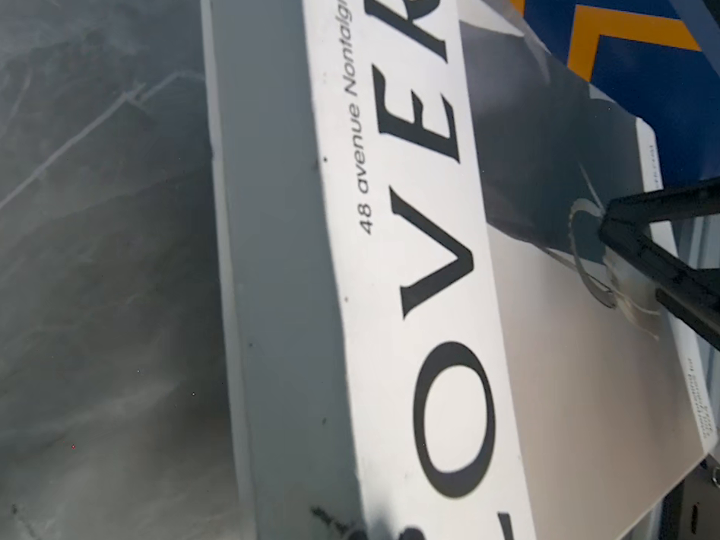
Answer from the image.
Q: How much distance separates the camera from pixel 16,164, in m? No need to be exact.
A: 0.16 m
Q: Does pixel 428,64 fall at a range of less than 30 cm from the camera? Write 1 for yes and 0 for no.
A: 1
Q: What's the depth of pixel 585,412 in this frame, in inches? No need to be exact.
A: 6 in
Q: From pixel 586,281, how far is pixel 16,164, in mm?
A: 190 mm
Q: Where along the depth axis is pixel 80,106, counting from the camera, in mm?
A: 176 mm
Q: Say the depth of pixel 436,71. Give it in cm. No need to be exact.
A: 14 cm
